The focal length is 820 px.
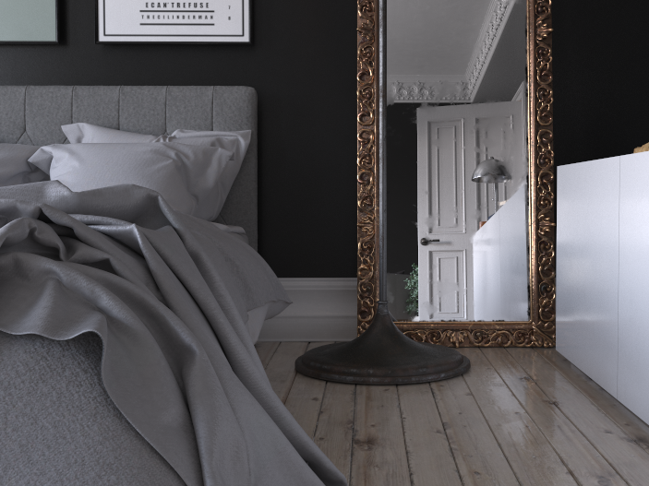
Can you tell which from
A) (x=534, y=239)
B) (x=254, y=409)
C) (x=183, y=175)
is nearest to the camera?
(x=254, y=409)

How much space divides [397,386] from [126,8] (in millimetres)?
2377

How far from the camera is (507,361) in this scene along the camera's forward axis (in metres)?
3.67

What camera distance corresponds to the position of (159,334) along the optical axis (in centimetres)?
171

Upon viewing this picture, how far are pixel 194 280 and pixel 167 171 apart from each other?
1755 millimetres

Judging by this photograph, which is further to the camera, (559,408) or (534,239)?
(534,239)

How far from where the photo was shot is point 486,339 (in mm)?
3998

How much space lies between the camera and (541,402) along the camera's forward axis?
9.60ft

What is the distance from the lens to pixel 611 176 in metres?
2.81

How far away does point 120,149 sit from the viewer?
363 centimetres

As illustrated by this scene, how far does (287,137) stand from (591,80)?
1.60 m

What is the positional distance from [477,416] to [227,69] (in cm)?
232

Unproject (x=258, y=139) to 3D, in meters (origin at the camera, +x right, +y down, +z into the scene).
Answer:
(-0.34, -0.53, 4.24)

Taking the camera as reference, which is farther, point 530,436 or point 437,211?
point 437,211

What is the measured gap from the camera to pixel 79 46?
4.26 metres

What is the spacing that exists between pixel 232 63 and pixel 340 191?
33.8 inches

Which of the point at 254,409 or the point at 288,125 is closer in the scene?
the point at 254,409

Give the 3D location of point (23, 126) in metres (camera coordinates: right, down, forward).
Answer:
(-1.48, -0.57, 4.13)

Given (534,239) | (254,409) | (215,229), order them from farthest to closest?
1. (534,239)
2. (215,229)
3. (254,409)

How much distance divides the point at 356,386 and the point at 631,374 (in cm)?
107

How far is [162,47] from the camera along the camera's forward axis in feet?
13.9

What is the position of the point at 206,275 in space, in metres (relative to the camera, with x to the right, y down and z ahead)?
(-0.29, 0.08, 2.06)

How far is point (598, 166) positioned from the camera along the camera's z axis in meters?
2.97
